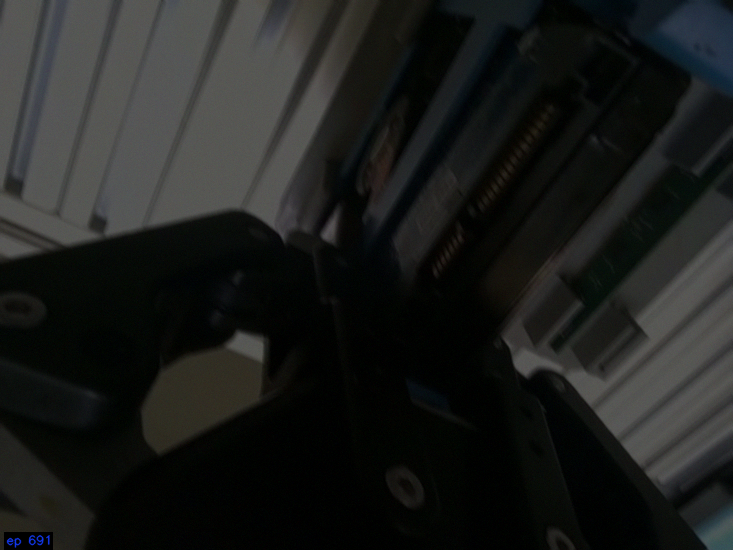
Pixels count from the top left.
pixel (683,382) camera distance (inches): 12.1
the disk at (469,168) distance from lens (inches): 4.2
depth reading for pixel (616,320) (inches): 10.1
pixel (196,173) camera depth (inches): 9.1
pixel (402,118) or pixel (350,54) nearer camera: pixel (402,118)
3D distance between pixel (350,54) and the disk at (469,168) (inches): 4.9
